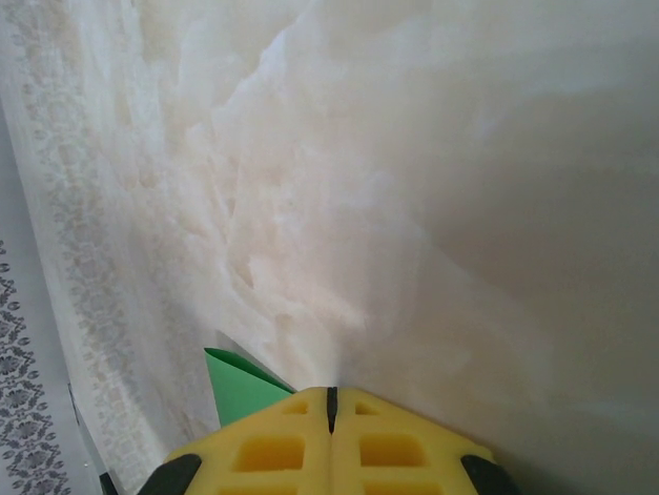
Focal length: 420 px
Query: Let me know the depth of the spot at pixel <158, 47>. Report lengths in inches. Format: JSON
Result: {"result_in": 5.1}
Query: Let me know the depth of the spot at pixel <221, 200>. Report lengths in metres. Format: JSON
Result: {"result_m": 0.119}
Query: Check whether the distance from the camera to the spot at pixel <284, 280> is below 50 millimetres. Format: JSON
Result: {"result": false}
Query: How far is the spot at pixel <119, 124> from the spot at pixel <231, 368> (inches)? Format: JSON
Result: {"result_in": 4.6}
